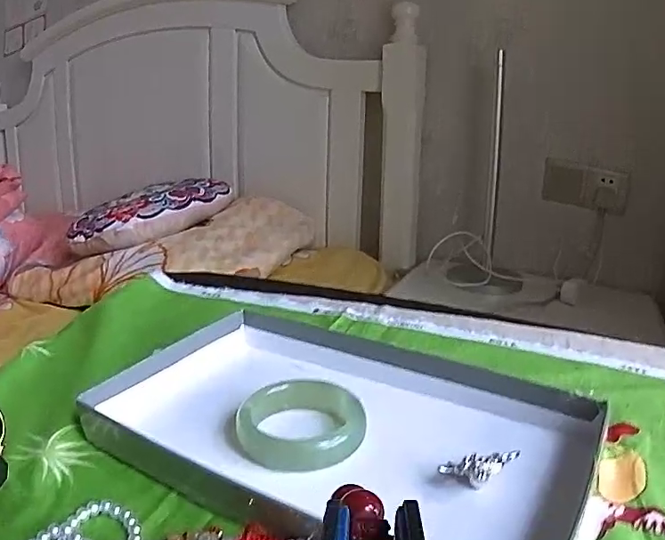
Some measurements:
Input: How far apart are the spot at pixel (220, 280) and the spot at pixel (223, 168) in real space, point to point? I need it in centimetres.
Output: ~78.3 centimetres.
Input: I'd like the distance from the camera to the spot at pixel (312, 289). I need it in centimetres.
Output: ~58.2 centimetres.
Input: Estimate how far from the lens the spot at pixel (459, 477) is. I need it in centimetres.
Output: ~28.2 centimetres.
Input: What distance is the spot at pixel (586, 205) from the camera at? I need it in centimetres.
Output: ~104.0 centimetres.
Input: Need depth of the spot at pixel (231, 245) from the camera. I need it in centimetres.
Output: ~105.6 centimetres.
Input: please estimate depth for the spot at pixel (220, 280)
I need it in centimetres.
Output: ~61.8 centimetres.
